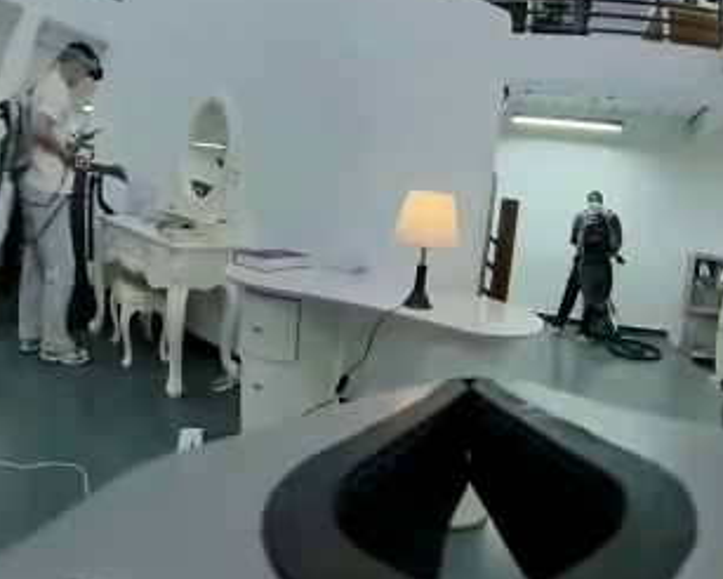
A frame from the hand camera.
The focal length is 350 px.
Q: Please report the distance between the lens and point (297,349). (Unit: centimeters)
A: 132.0 cm
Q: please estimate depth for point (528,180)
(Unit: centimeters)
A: 363.3 cm
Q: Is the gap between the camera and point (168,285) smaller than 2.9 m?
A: yes
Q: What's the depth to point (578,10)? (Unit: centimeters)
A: 218.1 cm
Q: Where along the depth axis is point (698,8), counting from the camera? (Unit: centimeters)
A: 158.3 cm
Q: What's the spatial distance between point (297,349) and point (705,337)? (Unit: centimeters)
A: 398.3 cm
